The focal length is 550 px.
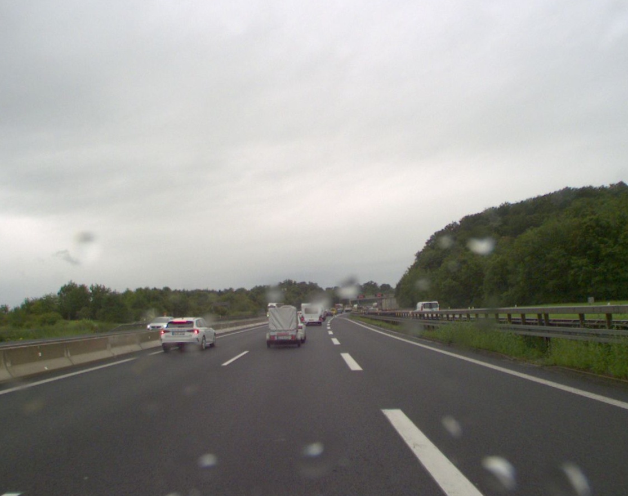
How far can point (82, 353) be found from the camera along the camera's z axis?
58.5 feet

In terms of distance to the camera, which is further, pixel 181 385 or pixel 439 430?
pixel 181 385

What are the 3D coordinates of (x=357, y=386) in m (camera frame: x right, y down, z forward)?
(0.86, 2.81, 10.93)

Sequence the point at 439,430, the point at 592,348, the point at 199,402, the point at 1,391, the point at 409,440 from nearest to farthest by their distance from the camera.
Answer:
the point at 409,440 → the point at 439,430 → the point at 199,402 → the point at 1,391 → the point at 592,348

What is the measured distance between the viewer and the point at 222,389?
10879mm

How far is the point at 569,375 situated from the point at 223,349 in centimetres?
1471

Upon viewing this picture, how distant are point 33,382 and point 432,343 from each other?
1718 cm

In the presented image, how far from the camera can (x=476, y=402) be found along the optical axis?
8749 mm

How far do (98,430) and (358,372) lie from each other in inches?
302

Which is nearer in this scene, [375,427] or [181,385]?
[375,427]

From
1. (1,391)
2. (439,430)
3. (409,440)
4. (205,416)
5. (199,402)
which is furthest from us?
(1,391)

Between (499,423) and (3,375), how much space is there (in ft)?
38.3

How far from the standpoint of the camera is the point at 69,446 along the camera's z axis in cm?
613

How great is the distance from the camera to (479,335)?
2031 cm

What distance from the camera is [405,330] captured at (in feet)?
122

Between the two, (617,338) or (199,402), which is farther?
(617,338)

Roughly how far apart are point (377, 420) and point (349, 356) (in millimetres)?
11037

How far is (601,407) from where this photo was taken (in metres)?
8.19

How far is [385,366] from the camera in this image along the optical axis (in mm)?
14879

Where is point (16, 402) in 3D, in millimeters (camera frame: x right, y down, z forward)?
(-5524, 2822, 9642)

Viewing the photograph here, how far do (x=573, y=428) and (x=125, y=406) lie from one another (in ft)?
22.6

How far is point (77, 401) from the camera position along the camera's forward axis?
9.66 meters

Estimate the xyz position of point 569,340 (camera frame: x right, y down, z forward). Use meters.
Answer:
(6.49, 2.38, 13.97)
